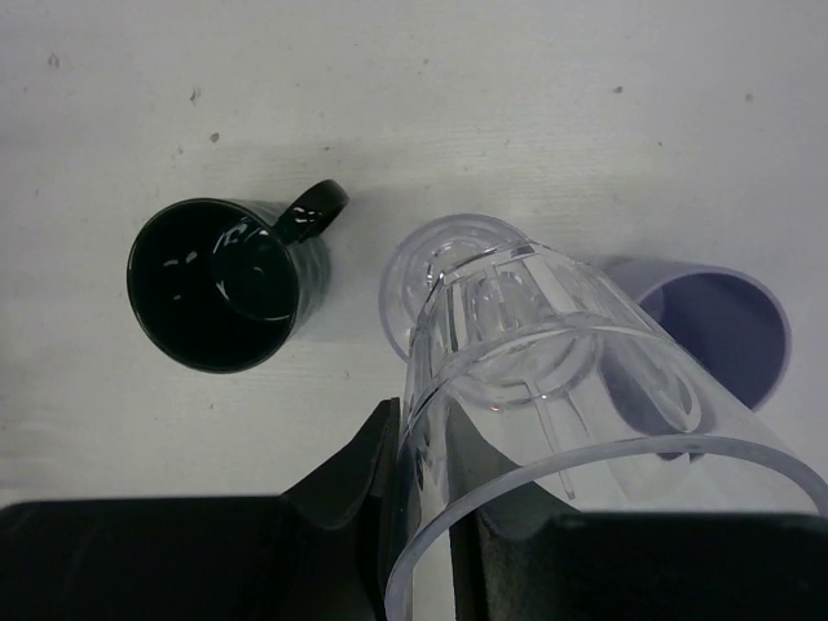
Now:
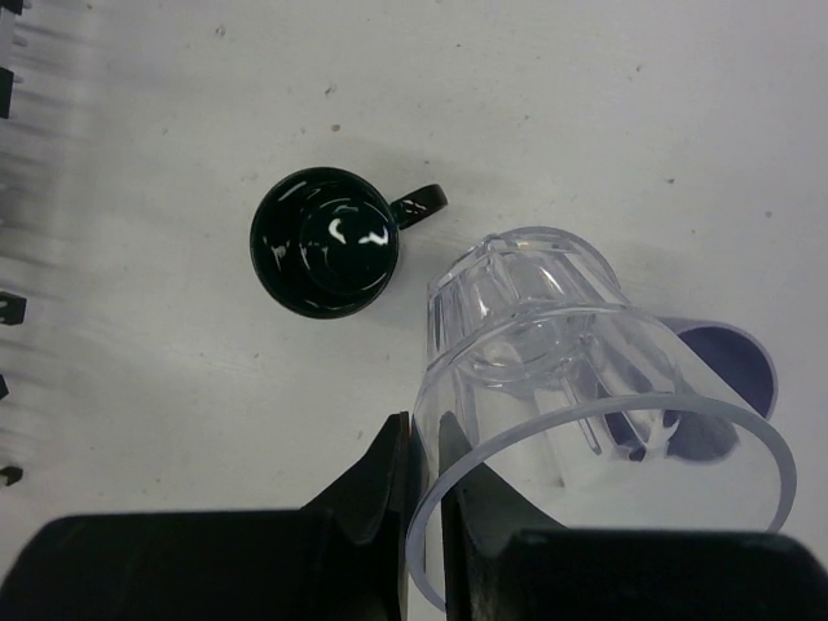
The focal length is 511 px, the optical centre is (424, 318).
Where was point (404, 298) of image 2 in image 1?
[346, 306]
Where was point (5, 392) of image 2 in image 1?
out of view
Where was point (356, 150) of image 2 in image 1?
[244, 156]
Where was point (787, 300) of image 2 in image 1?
[796, 196]
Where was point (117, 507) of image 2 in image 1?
on the gripper
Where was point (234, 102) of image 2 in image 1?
[97, 139]
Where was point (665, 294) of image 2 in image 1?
[644, 226]
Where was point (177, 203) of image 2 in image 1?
[77, 267]
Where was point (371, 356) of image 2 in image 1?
[331, 377]
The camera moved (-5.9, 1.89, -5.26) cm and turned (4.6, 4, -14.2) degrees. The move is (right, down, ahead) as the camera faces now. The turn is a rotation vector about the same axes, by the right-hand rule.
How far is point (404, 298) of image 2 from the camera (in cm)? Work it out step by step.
Match in image 1: (346, 306)
Lens distortion: small
Without the rotation = (346, 306) rotated by (-4.6, -4, 14.2) degrees = (310, 323)
Shift in x = 310 - 404 = -94 px
Pixels from centre = 310 - 424 = -114 px
Depth = (focal length * move right - pixels from centre * move ahead) / shift = (511 * (-5.9) - (-114) * (-5.26)) / (-94) = (-3014.9 - 599.64) / (-94) = -3614.54 / (-94) = 38.5 cm
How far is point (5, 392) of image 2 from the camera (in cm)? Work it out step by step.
Match in image 1: out of view, so can't triangulate
Depth: about 39.4 cm
